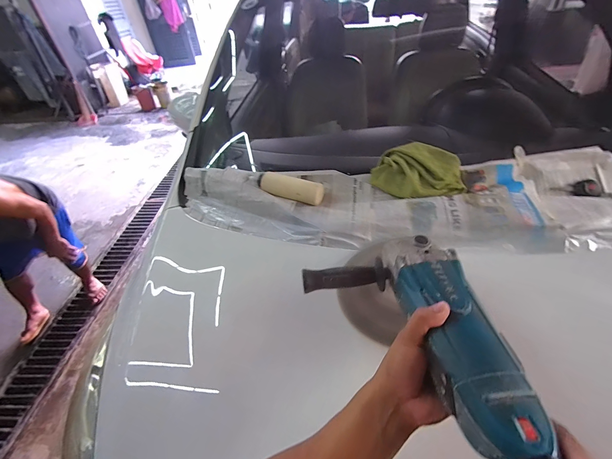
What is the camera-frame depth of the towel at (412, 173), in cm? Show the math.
Edge pixels: (370, 174), (460, 165)
Actual size parallel to the image plane: about 20.5 cm
Size in the image = sqrt((460 - 370)^2 + (174 - 165)^2) = 90 px
Focal length: about 280 px
Depth = focal length * actual size / size in the image = 280 * 20.5 / 90 = 63.8 cm
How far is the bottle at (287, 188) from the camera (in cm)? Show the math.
Edge pixels: (259, 180), (324, 196)
Actual size parallel to the image plane: about 16.0 cm
Size in the image = sqrt((324 - 259)^2 + (196 - 180)^2) = 67 px
Depth = focal length * actual size / size in the image = 280 * 16.0 / 67 = 66.9 cm
